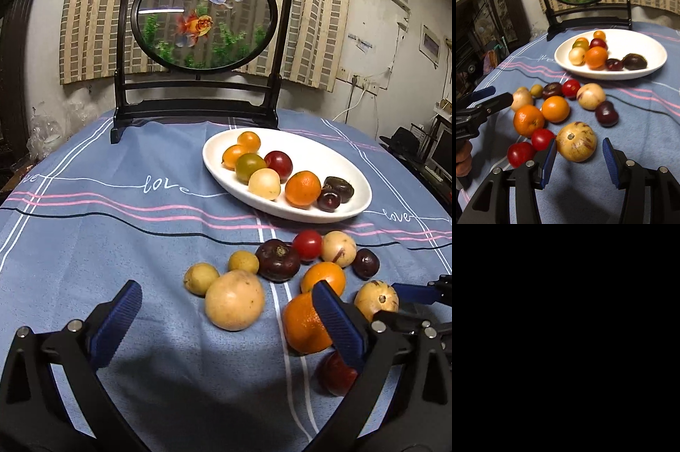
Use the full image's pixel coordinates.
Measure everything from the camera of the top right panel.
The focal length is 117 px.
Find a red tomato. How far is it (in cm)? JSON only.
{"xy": [542, 139], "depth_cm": 12.9}
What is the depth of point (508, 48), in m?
1.397
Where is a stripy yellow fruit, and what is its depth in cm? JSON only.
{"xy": [576, 141], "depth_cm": 11.3}
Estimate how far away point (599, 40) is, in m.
0.219
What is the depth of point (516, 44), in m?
1.276
